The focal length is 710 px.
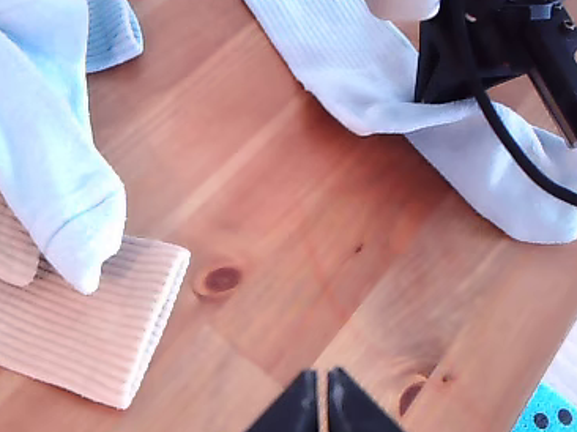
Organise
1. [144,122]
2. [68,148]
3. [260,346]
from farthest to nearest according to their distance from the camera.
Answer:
[144,122] > [260,346] > [68,148]

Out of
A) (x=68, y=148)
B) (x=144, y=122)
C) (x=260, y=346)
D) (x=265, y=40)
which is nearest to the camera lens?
(x=68, y=148)

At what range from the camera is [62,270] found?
26.1 centimetres

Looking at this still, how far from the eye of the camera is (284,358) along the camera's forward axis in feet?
1.00

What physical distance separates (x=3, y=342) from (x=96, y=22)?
15.5 cm

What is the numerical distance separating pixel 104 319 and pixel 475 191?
190mm

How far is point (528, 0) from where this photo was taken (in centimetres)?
28.9

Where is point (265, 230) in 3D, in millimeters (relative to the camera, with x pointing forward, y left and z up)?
(331, 11, -7)

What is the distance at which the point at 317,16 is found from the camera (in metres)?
0.38

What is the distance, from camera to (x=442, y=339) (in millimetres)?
326

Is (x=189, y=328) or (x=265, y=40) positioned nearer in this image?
(x=189, y=328)

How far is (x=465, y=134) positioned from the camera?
35.4 centimetres

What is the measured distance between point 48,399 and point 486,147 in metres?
0.23

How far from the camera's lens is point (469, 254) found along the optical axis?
13.75 inches

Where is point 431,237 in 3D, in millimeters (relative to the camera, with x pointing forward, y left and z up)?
(349, -70, -11)

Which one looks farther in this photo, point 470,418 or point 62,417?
point 470,418

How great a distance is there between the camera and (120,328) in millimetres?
283

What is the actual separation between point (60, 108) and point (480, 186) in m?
0.20

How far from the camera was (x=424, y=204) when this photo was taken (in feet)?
1.17

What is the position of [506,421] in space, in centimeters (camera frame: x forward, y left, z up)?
(31.4, -9.7, -9.2)

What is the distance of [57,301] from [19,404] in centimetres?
4.1

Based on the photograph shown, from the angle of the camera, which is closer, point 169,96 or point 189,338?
point 189,338

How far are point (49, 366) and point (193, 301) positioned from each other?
2.50 inches
